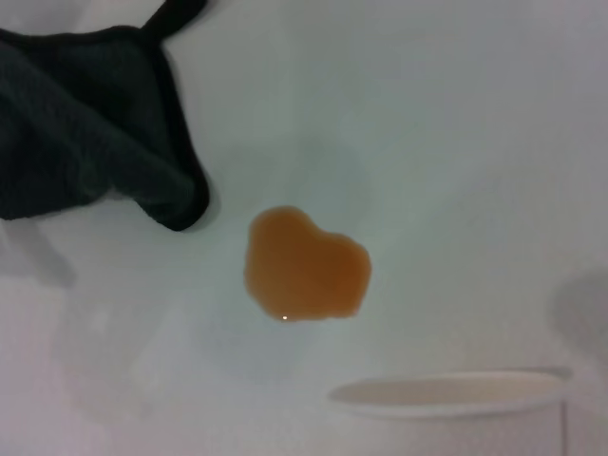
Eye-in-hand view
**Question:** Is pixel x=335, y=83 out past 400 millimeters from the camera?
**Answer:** no

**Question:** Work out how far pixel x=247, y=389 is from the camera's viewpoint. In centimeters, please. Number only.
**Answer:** 22.5

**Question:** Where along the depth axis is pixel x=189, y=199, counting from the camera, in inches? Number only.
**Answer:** 9.3

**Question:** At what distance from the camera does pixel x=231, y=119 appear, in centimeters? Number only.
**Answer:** 25.7

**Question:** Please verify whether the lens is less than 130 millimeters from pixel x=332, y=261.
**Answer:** no

